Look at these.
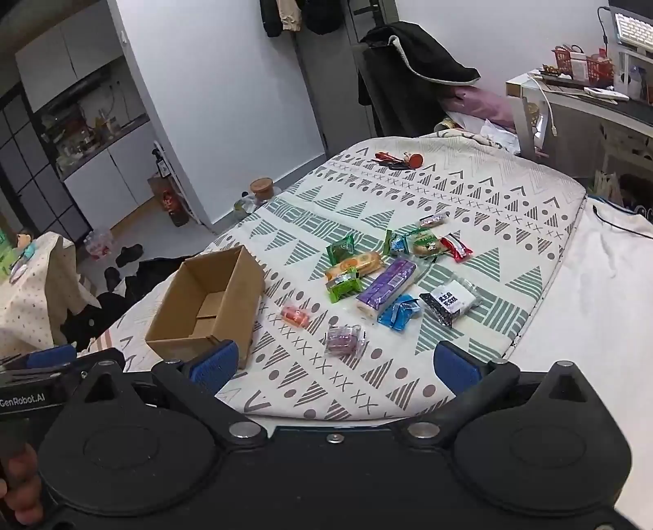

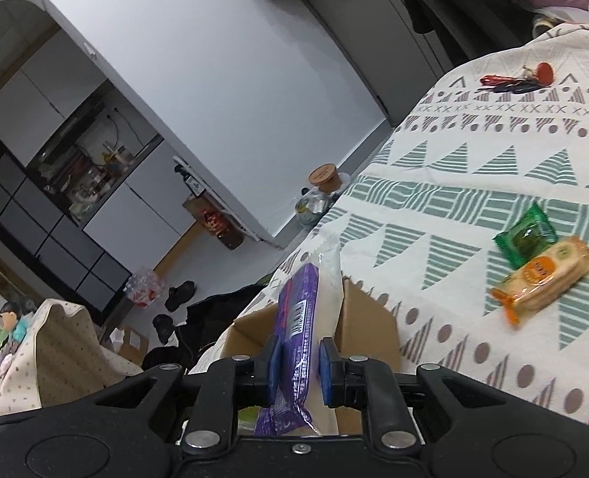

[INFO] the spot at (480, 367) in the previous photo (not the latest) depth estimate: 8.9 centimeters
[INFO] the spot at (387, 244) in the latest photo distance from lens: 42.9 centimeters
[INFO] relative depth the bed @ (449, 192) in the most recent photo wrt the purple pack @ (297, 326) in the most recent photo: 26.9 centimeters
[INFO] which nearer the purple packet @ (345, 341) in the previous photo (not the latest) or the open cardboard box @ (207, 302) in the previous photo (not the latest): the purple packet
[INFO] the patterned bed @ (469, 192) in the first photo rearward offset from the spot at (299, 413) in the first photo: 26.4 centimeters
